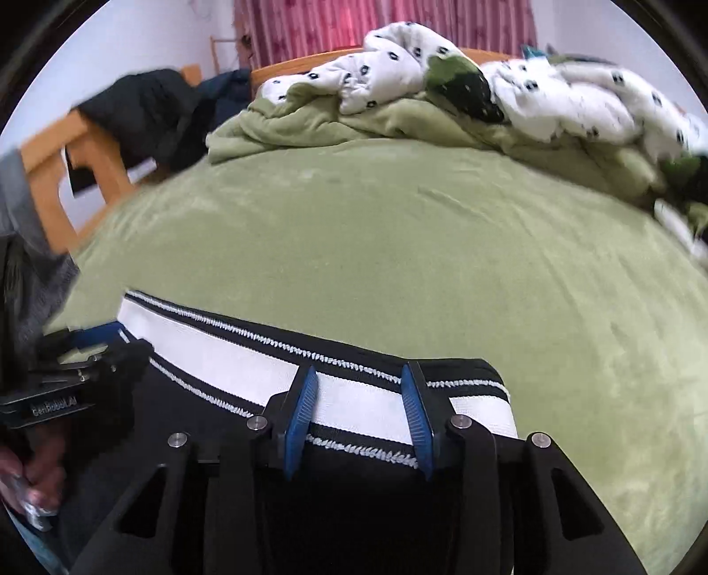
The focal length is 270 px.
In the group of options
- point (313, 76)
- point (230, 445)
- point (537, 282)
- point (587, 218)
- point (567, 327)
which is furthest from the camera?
point (313, 76)

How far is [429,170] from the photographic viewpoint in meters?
0.38

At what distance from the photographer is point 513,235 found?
0.828 feet

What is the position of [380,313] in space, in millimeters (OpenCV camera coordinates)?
(16, 8, 202)

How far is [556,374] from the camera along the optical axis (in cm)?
14.8

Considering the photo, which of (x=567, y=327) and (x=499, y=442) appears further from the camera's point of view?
(x=567, y=327)

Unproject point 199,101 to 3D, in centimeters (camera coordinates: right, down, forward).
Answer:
(-50.5, -63.7, 57.8)

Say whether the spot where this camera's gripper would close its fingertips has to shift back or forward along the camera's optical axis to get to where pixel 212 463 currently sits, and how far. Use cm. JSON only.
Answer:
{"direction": "back", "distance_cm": 6.9}

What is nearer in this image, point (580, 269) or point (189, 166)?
point (580, 269)

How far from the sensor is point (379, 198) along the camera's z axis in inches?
12.72

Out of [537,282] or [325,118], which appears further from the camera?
[325,118]

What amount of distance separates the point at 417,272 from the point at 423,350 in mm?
76

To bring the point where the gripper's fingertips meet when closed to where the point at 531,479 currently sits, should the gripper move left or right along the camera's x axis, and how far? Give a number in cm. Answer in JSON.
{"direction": "right", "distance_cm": 4.6}

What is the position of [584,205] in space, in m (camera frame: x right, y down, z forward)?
(0.352, -0.151, 0.298)

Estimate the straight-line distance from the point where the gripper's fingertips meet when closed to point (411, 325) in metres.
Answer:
0.07

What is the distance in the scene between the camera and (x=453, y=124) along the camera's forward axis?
1.455 ft

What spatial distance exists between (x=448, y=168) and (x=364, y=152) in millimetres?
172

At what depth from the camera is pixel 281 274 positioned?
24.3 cm

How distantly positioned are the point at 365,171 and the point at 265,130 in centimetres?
34.8

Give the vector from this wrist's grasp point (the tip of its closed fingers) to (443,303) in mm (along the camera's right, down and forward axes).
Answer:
(63, -35, 73)

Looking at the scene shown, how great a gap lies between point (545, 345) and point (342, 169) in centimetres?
38.7

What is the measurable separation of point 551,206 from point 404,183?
0.21 m

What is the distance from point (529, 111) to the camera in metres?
0.32

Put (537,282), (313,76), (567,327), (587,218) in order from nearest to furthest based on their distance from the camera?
(567,327), (537,282), (587,218), (313,76)

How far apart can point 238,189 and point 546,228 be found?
47.8 cm

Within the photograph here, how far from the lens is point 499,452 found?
6.4cm

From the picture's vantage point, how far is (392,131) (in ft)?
1.61
